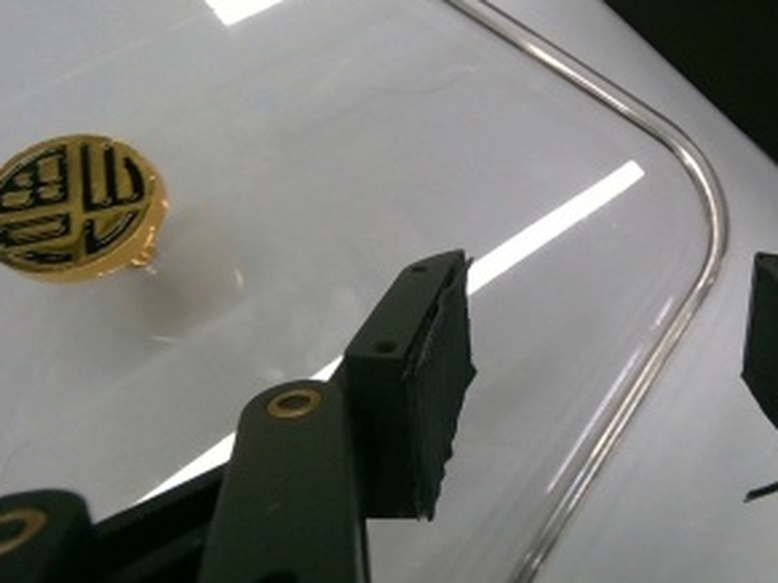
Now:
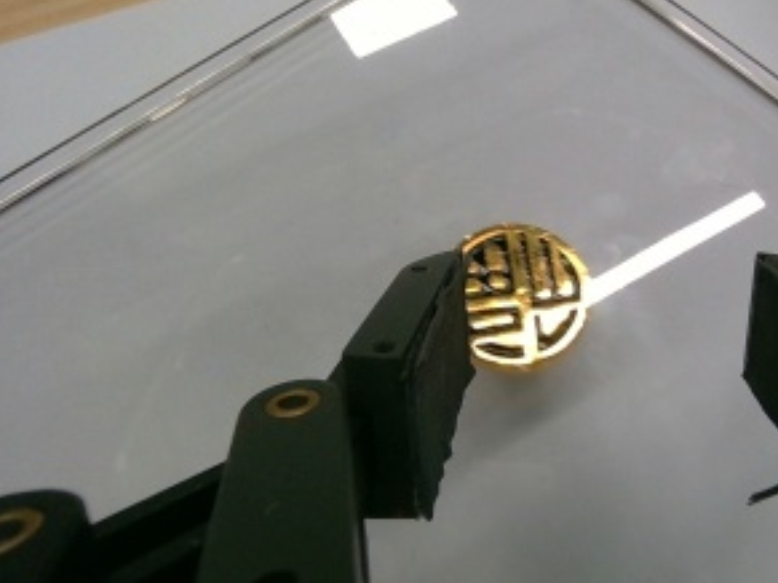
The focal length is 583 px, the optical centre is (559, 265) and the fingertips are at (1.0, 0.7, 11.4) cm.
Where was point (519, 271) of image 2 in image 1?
[75, 180]
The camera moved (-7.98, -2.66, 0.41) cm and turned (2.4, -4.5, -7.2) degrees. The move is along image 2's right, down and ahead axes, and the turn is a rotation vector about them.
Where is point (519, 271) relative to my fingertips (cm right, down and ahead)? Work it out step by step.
In image 1: (75, 180)
Lens distortion: small
With the camera's turn undone = (75, 180) rotated by (-2.4, 4.5, 7.2) degrees = (162, 156)
Disparity in x = 162 - 519 = -357 px
Pixels from centre = 162 - 559 = -397 px
Depth = (focal length · move right - pixels from centre · move ahead) / disparity = (583 · (-7.98) - (-397) · 0.41) / (-357) = (-4652.34 - (-162.77)) / (-357) = -4489.57 / (-357) = 12.6 cm
Right of the camera = (x - centre x) · depth / focal length = (519 - 559) · 12.6 / 583 = -0.9 cm
Down from the camera = (y - centre y) · depth / focal length = (271 - 265) · 12.6 / 583 = 0.1 cm
Offset = (right, down, depth) - fingertips = (-0.9, 0.1, 12.6) - (1.0, 0.7, 11.4) = (-1.9, -0.6, 1.2) cm
If I closed now, would that point be between the fingertips? maybe
